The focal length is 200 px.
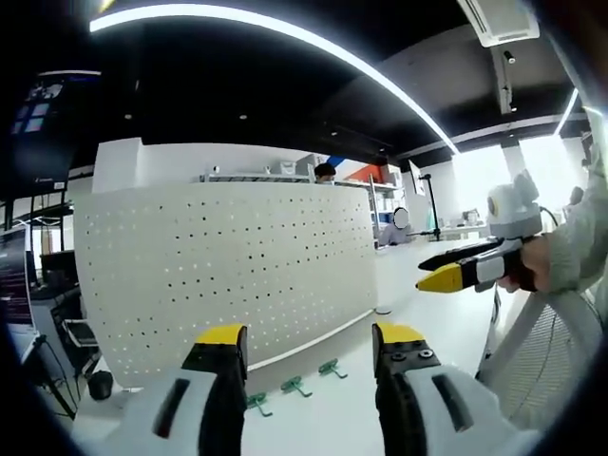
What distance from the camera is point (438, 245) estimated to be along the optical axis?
4.913ft

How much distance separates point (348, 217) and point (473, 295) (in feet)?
1.568

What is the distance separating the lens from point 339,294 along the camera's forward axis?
18.85 inches

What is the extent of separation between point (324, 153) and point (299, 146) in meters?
0.658

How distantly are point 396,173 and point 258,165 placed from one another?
3431 mm

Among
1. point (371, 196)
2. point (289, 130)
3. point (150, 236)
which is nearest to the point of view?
point (150, 236)

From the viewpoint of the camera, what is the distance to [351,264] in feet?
1.676

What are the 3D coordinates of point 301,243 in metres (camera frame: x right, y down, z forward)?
(-0.013, 0.024, 0.422)

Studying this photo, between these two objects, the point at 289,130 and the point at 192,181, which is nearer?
the point at 192,181

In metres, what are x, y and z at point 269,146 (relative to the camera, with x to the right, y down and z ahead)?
(-0.646, -1.434, 3.126)

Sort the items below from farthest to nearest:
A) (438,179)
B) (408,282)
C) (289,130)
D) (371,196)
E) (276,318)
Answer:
1. (438,179)
2. (371,196)
3. (289,130)
4. (408,282)
5. (276,318)

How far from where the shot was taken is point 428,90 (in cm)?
213.7

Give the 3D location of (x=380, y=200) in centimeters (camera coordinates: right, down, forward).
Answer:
(148.6, -64.0, 390.0)

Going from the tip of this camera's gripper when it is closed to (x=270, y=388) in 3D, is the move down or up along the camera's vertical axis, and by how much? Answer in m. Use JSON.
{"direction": "down", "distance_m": 0.222}

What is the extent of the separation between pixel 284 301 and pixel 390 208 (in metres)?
4.172

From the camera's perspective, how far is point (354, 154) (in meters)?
4.160

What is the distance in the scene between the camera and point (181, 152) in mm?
2301

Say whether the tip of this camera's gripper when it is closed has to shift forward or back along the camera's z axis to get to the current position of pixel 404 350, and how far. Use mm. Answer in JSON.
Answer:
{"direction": "back", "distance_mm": 46}

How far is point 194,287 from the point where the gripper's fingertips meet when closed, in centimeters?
25.3

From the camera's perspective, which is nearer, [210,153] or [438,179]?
[210,153]

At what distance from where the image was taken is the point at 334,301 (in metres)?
0.469

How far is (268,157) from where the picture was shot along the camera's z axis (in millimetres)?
3091

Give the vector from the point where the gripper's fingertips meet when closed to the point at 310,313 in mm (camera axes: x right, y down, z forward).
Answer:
(8, 131, 298)

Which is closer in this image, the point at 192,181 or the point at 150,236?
the point at 150,236

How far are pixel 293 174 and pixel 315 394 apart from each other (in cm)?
288.2

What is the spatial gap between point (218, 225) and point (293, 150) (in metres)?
3.376

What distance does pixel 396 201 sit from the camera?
428.3cm
